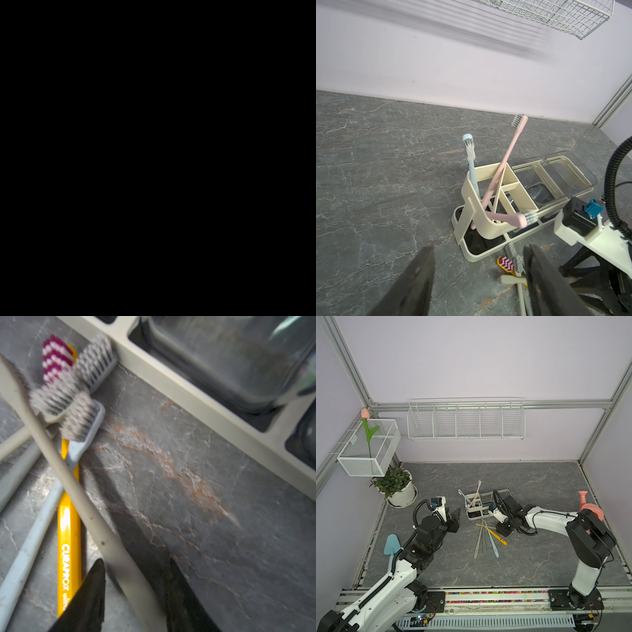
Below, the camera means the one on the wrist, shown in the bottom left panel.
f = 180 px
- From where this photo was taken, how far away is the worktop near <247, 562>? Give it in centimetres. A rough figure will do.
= 10
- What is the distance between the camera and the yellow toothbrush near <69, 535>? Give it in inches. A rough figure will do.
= 4
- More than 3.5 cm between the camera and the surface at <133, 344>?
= Yes.
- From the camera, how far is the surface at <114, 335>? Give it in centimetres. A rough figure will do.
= 7
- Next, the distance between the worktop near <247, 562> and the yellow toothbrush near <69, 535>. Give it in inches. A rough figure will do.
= 4
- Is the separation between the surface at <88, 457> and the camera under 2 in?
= No.
